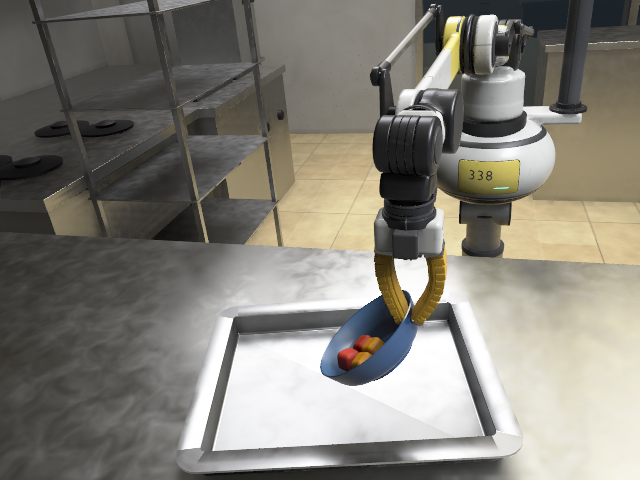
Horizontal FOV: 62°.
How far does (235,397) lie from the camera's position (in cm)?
95.3

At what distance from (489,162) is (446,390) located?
628 mm

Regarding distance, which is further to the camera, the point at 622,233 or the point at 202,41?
the point at 202,41

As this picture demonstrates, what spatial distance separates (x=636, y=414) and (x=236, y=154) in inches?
75.83

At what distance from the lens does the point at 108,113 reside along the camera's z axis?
297.8 centimetres

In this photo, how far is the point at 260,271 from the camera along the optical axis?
1.343m

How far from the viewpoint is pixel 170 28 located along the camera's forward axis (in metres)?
5.248

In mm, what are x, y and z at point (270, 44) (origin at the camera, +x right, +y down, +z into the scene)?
(-467, -1844, 5067)

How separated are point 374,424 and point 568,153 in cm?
303.9

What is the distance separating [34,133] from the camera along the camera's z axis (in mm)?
2640

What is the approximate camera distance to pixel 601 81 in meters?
3.147

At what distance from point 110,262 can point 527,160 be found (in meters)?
1.116

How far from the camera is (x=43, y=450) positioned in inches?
35.13

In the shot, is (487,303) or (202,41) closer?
(487,303)

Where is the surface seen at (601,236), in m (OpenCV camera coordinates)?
(1.618, -0.020, 3.087)

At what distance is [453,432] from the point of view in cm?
84.2

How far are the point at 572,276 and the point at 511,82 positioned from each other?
476 millimetres

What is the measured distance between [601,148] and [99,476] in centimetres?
337.6

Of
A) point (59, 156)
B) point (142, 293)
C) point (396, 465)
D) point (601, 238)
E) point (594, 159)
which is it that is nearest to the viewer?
point (396, 465)

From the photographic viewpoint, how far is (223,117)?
3011 mm

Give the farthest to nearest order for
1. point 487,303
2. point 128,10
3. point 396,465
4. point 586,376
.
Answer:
point 128,10 → point 487,303 → point 586,376 → point 396,465

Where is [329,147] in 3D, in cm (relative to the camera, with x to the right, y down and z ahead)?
(8.8, -85.2, 494.9)

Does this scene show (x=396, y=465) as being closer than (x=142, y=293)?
Yes
